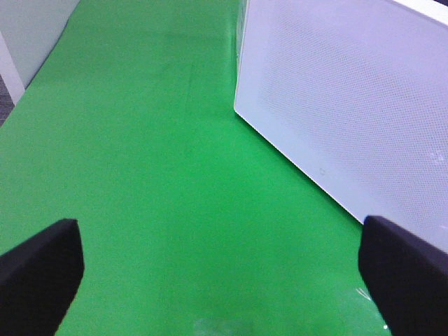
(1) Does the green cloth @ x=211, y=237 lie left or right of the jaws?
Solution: I'm going with left.
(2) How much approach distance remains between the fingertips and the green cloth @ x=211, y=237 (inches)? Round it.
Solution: 10 inches from the fingertips.
